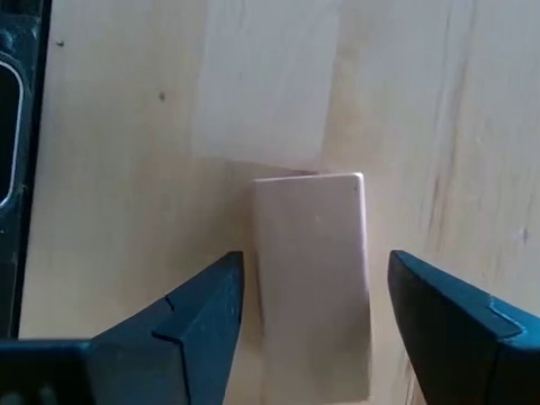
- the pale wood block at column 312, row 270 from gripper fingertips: 0.6 inches
